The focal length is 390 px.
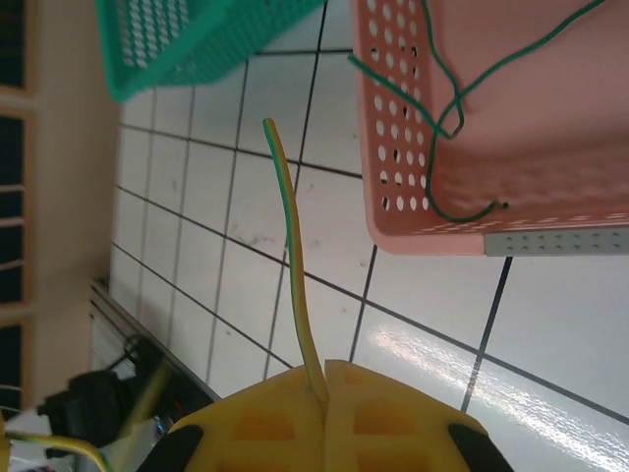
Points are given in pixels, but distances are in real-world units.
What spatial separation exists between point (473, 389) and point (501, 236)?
0.481ft

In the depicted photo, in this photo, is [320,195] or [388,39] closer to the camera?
[388,39]

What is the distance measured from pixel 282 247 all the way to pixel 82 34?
0.522 metres

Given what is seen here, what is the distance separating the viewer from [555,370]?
0.779 ft

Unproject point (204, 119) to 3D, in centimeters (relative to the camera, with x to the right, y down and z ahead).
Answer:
(-13.2, -14.5, 46.6)

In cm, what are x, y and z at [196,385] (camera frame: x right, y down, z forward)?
(-15.5, 19.1, 50.7)

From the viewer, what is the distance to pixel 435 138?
0.879ft

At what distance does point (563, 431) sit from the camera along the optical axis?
0.237 m

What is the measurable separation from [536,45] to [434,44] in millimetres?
66

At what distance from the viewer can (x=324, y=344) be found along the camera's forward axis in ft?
1.185

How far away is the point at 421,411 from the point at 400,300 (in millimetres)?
245

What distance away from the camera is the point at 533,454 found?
0.249 metres

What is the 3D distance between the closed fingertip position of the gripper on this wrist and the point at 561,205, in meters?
0.203

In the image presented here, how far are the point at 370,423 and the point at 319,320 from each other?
0.297 m

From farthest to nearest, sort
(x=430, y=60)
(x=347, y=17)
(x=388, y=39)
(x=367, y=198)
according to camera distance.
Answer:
(x=347, y=17), (x=430, y=60), (x=388, y=39), (x=367, y=198)

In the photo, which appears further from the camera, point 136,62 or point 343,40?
point 136,62

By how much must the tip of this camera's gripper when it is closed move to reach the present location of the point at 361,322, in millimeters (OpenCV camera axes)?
(38, 36, 239)

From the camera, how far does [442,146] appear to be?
272 millimetres

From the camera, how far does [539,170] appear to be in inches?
9.25

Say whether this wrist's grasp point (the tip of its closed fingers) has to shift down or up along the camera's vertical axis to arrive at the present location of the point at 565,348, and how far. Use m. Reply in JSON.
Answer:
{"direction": "down", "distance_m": 0.031}

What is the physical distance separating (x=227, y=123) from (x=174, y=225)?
0.171m

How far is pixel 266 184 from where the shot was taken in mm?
400

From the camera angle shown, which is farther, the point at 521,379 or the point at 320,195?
the point at 320,195

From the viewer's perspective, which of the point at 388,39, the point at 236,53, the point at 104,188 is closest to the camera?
the point at 388,39

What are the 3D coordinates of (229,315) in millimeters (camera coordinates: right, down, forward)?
(-100, 88, 456)

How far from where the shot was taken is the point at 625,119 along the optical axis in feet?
0.677

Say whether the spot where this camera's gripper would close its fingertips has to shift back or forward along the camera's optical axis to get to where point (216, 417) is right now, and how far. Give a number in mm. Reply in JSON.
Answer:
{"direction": "back", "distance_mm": 27}
